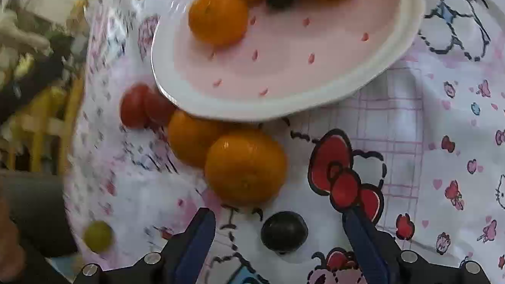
With respect to the white-rimmed pink plate @ (366, 76), what is the relative position of the round dark grape @ (284, 232) along the camera's left/right, up/down and forward/back axes? I need it in mm. Positive means right and up and forward. [-36, -77, 22]
is the round dark grape narrow enough for a gripper opening of 10 millimetres? Reply YES or NO. NO
